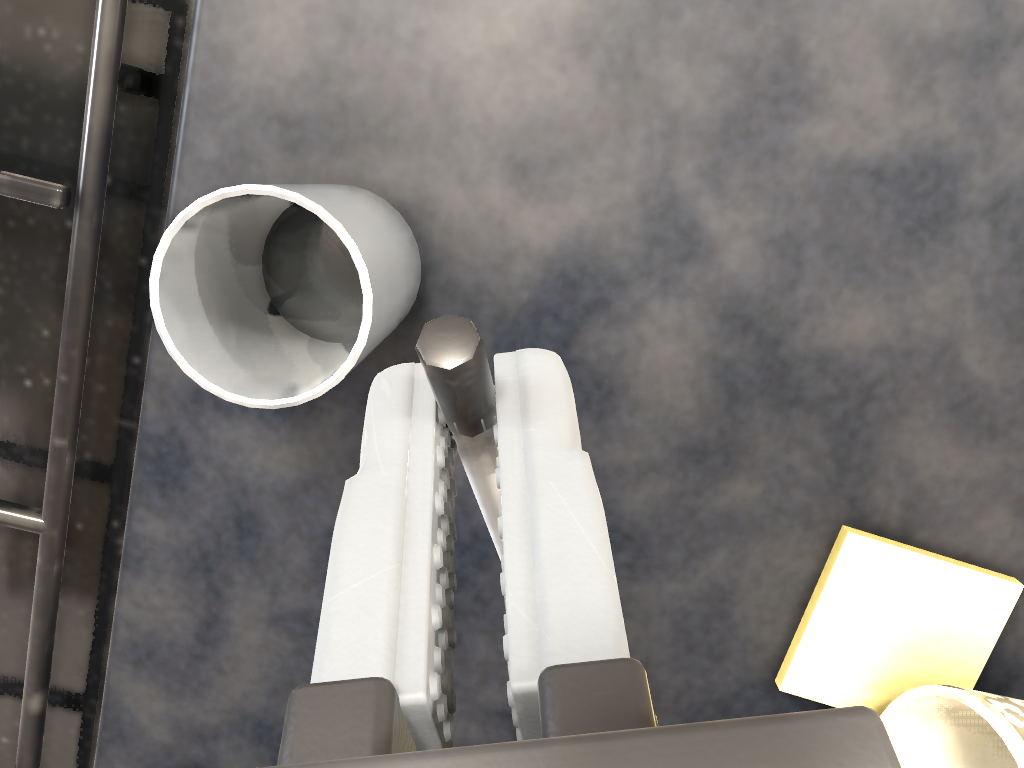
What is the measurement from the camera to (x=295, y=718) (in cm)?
7.9

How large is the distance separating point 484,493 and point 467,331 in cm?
4.9

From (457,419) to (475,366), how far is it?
1.4cm

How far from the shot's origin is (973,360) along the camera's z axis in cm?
30.9

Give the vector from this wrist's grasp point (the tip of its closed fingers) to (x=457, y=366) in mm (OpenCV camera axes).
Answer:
(-1, -4, -29)

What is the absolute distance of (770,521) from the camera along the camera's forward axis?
0.327 metres

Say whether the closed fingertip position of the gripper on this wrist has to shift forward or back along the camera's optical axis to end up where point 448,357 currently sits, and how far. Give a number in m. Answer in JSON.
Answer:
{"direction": "back", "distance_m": 0.028}

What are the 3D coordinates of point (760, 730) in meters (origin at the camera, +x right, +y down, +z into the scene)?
(0.019, 0.027, 0.066)

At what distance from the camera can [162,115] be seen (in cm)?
32.4

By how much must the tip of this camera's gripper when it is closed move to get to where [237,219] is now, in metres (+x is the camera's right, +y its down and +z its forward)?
(-0.079, -0.053, 0.128)

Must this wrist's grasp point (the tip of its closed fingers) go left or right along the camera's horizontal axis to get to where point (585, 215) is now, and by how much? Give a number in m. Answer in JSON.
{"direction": "right", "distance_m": 0.033}

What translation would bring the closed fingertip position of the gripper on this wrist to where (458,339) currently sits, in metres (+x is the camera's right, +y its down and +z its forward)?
(-0.001, -0.007, -0.027)

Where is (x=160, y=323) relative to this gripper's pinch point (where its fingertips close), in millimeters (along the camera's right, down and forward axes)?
(-88, -18, 94)

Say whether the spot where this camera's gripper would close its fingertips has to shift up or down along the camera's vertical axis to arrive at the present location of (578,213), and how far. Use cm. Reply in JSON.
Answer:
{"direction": "up", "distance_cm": 6.4}

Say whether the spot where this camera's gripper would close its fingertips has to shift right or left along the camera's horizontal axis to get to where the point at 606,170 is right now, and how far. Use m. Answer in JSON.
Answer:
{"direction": "right", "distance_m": 0.040}

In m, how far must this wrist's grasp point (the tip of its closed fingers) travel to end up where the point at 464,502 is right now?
0.205

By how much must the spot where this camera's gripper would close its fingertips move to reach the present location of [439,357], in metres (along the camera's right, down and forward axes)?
(-0.003, -0.005, -0.028)

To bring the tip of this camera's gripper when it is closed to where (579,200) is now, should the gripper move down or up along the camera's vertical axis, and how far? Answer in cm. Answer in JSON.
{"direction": "up", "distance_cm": 6.8}

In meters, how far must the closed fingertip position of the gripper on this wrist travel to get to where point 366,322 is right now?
0.099
